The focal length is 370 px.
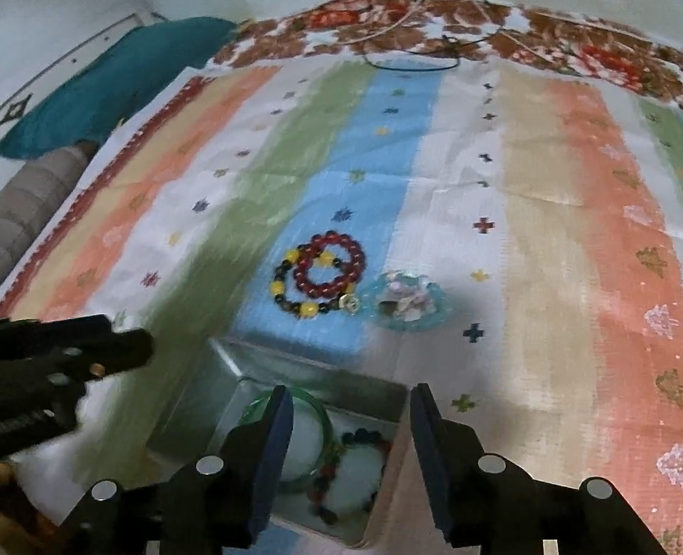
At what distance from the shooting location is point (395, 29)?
0.717 meters

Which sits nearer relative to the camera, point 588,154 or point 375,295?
point 375,295

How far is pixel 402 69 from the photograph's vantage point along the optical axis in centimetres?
59.1

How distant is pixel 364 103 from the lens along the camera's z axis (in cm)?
52.1

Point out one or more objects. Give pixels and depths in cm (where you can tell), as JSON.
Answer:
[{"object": "thin dark cord", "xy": [413, 71]}, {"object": "striped roll", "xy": [11, 217]}, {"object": "teal cushion", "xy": [121, 75], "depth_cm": 66.7}]

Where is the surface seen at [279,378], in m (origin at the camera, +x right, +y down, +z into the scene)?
(-0.043, 0.069, 0.243)

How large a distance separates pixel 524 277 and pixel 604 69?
64.9 cm

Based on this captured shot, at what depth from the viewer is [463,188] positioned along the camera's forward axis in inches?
14.31

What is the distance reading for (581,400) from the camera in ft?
0.704

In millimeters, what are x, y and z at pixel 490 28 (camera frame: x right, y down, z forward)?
(329, -581, 644)

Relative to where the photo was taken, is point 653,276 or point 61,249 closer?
point 653,276

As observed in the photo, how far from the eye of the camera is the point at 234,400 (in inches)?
10.16

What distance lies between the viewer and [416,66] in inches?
23.43

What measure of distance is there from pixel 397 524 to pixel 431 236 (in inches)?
9.61

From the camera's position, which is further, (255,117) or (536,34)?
(536,34)

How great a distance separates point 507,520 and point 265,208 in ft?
1.267

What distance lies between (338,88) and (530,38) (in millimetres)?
466

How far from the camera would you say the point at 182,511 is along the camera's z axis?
0.060 meters
